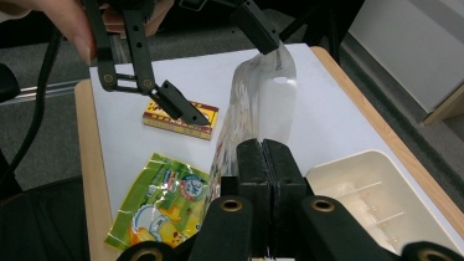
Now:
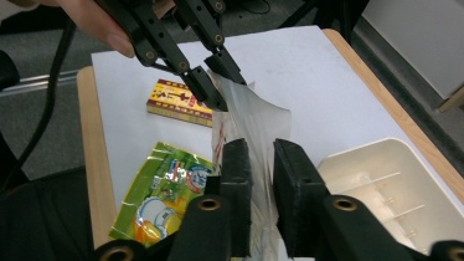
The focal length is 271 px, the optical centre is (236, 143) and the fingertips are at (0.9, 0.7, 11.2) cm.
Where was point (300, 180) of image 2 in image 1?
[281, 181]
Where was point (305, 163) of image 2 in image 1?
[289, 164]
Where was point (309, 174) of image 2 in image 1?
[291, 175]
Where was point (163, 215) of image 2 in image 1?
[157, 222]
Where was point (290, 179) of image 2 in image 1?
[272, 179]
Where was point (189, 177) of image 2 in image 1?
[183, 186]
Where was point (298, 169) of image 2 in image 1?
[280, 170]
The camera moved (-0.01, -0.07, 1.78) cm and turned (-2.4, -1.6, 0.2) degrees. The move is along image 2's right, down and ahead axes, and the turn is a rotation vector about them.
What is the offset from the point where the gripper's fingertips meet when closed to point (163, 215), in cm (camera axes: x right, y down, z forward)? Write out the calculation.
In image 1: (157, 222)
Lens distortion: small
Without the rotation = (157, 222) rotated by (2.4, 1.6, -0.2) degrees = (166, 210)
Shift in y = 210 - 215 = -5 px, too small to triangulate
Estimated depth ≈ 34.1 cm
Right of the camera = (x - centre x) * depth / focal length = (163 - 236) * 34.1 / 271 = -9.2 cm
Down from the camera = (y - centre y) * depth / focal length = (215 - 143) * 34.1 / 271 = 9.1 cm
Offset = (right, down, depth) - fingertips = (-9.2, 9.1, 34.1) - (0.9, 0.7, 11.2) = (-10.1, 8.4, 22.9) cm
Between the fingers? no
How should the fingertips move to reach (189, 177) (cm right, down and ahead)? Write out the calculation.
In image 1: (183, 186)
Lens distortion: small
Without the rotation = (183, 186) rotated by (2.4, 1.6, -0.2) degrees = (191, 174)
Shift in y = 174 - 177 = -3 px, too small to triangulate
Estimated depth ≈ 36.9 cm
Right of the camera = (x - centre x) * depth / focal length = (189 - 236) * 36.9 / 271 = -6.4 cm
Down from the camera = (y - centre y) * depth / focal length = (177 - 143) * 36.9 / 271 = 4.6 cm
Offset = (right, down, depth) - fingertips = (-6.4, 4.6, 36.9) - (0.9, 0.7, 11.2) = (-7.3, 3.9, 25.7) cm
Between the fingers? no
